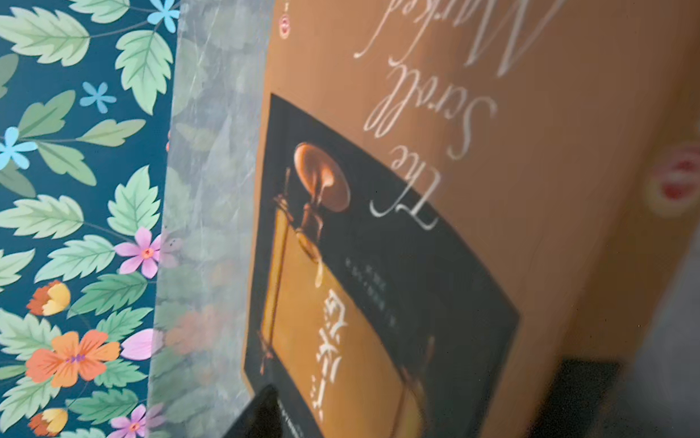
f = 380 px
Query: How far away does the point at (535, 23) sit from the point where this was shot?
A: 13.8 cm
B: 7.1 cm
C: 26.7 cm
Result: B
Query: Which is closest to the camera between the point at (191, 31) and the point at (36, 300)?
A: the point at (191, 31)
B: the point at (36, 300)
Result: A
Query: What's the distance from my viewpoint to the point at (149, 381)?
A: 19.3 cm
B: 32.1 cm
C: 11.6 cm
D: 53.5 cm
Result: D
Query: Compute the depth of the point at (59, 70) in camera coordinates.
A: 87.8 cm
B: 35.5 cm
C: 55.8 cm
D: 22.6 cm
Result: B
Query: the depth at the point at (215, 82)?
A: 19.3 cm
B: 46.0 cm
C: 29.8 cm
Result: C
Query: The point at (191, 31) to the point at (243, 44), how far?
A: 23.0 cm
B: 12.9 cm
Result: B
